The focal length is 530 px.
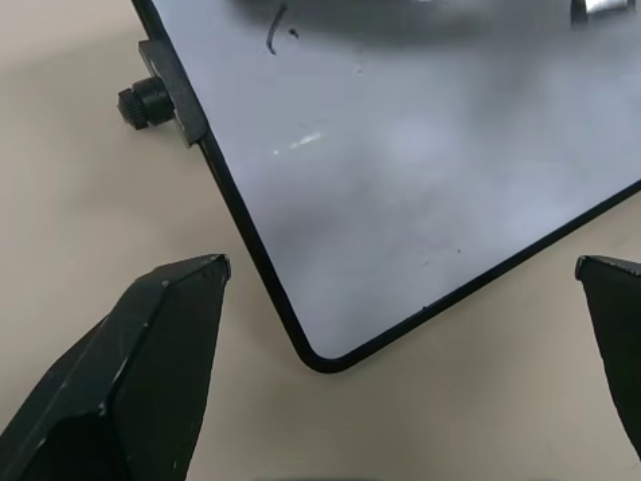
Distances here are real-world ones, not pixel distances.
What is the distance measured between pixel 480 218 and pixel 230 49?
0.355 feet

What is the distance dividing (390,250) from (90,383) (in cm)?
13.6

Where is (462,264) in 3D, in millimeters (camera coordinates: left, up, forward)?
(-54, -9, 198)

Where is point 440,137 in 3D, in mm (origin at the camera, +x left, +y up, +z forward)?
(-44, 38, 191)

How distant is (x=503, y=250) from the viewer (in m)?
0.203

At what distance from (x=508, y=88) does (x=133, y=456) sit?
18.4 centimetres

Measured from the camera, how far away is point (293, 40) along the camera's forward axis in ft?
0.562

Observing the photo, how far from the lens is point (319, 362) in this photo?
0.609 feet

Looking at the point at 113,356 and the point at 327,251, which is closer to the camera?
the point at 113,356

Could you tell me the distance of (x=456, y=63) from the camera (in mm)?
190

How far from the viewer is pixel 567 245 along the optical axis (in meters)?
0.216

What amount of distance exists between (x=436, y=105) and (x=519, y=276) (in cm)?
7.7

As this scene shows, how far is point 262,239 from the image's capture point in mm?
175

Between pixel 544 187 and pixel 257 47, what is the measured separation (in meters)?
0.124

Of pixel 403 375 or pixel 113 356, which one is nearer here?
pixel 113 356

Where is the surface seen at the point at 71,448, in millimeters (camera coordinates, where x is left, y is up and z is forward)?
(27, -23, 61)

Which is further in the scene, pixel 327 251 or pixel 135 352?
pixel 327 251

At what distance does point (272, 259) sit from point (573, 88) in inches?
5.59

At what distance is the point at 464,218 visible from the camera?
19.7cm

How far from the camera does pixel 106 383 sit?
0.208ft

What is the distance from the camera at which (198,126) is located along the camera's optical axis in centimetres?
16.2
